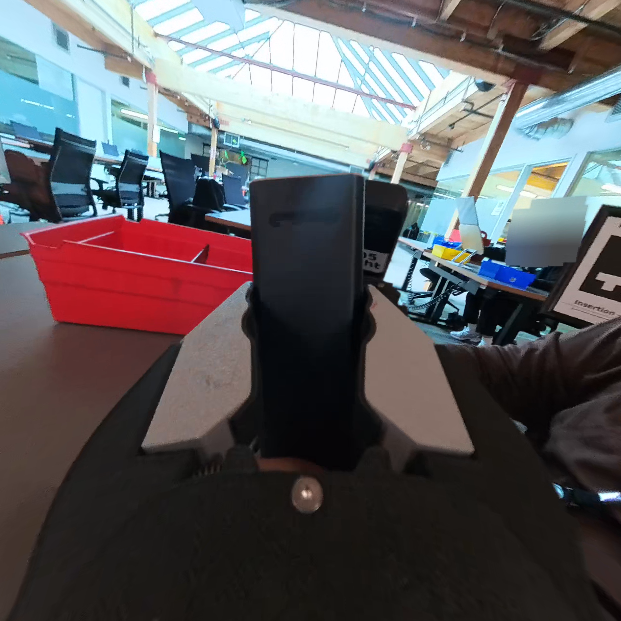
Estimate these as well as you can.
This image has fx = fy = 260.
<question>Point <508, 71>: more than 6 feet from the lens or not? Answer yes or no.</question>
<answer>yes</answer>
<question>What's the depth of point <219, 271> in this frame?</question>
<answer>around 1 foot</answer>
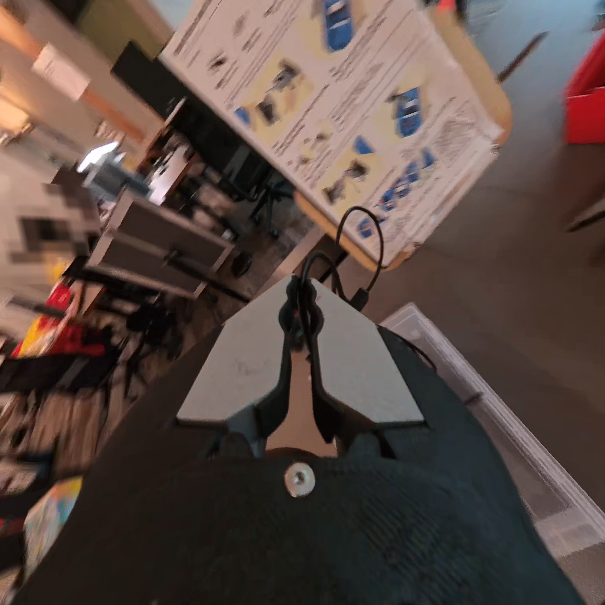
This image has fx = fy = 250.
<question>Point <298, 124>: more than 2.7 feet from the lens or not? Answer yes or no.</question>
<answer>no</answer>
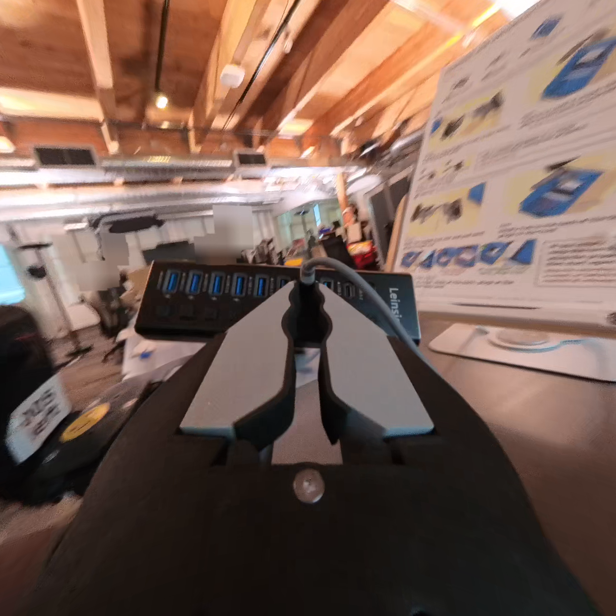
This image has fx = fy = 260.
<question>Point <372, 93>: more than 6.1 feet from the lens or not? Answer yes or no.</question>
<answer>yes</answer>
